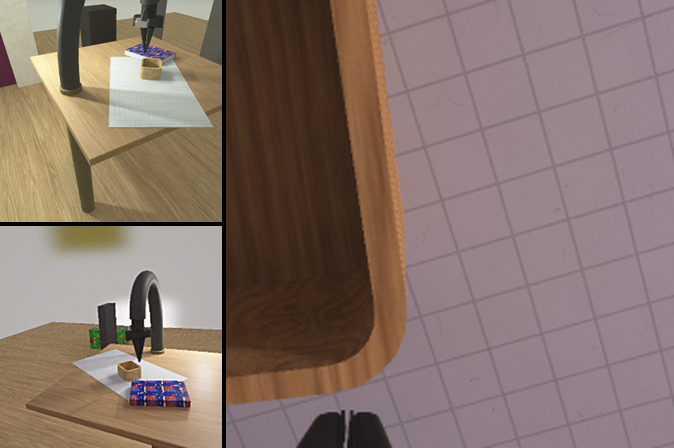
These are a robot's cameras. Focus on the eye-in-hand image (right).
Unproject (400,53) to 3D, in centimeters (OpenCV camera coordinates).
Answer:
(-1.3, -4.5, 21.3)

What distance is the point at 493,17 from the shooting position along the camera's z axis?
8.34 inches

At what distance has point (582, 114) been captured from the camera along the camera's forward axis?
22.2 cm

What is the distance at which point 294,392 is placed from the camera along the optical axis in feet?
0.60

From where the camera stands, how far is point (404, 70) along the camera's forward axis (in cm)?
21.5

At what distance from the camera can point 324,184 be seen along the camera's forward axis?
22.1 centimetres

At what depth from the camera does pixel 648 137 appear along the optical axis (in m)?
0.23

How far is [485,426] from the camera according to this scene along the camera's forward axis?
0.832 feet

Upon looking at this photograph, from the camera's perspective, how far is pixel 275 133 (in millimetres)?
215

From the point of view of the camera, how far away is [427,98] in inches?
8.58
